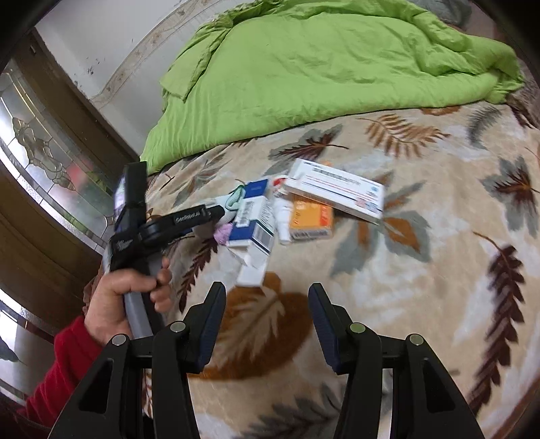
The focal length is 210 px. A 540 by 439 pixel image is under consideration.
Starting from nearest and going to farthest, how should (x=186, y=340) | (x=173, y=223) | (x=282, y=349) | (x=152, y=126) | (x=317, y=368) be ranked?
(x=186, y=340)
(x=317, y=368)
(x=282, y=349)
(x=173, y=223)
(x=152, y=126)

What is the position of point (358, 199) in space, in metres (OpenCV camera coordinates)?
(0.100, -0.036, 0.206)

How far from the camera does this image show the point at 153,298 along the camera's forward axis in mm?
195

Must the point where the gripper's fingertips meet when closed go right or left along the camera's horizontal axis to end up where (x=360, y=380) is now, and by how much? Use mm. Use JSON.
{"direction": "right", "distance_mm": 29}

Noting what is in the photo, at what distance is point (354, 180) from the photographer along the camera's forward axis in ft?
0.716

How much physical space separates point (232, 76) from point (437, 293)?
0.581 m

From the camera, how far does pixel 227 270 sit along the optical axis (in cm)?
26.1

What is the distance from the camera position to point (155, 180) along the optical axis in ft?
1.989

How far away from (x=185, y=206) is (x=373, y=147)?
0.359 metres

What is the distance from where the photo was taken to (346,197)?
0.208 m

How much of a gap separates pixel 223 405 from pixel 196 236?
250 mm

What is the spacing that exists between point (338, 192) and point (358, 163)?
3.69 inches

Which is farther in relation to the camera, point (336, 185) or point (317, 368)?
point (336, 185)

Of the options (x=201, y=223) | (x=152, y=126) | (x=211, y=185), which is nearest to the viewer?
(x=201, y=223)

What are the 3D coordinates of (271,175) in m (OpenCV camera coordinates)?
(0.008, -0.098, 0.340)

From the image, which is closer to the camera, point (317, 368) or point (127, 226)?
point (317, 368)

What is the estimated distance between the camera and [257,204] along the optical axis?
261 mm

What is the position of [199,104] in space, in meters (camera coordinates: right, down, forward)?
(-0.181, -0.349, 0.462)

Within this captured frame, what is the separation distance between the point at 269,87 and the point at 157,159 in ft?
1.297

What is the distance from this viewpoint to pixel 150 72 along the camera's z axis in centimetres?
64.5

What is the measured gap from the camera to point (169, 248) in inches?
13.44

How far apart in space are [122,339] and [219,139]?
1.647 ft

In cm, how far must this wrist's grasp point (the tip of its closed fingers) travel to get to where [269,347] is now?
8.6

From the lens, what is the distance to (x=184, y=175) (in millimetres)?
488

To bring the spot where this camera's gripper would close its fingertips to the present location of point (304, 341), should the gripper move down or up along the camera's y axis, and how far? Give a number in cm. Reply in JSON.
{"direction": "down", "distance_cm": 6.1}

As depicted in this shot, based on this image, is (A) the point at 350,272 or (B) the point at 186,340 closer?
(B) the point at 186,340

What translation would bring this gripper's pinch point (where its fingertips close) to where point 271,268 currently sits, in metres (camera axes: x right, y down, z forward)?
(0.005, 0.004, 0.105)
